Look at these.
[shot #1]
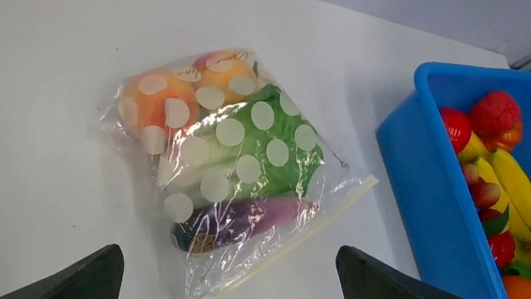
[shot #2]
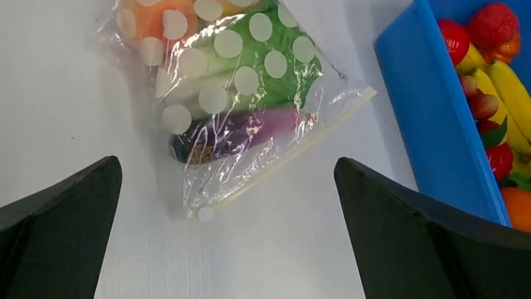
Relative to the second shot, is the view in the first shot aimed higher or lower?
Higher.
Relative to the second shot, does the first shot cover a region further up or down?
Up.
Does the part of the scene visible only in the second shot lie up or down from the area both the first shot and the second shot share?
Down.
